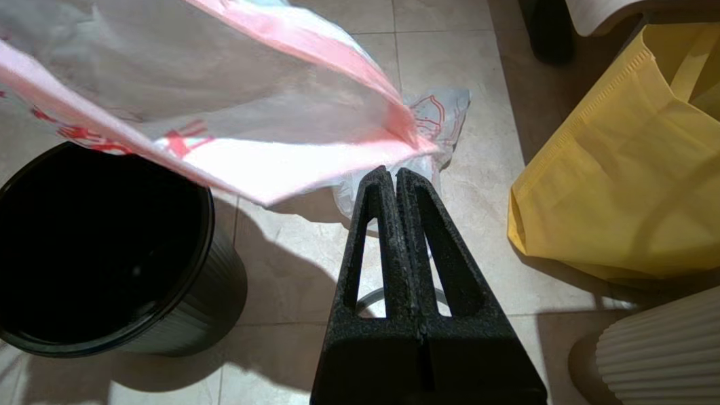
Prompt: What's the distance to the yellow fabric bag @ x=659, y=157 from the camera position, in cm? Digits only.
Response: 46.4

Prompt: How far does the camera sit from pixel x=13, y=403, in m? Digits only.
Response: 0.632

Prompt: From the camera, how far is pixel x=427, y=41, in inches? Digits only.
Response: 35.1

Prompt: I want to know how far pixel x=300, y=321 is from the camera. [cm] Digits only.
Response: 67.6

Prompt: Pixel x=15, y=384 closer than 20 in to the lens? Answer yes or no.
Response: No

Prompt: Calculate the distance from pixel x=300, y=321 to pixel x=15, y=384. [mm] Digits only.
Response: 431

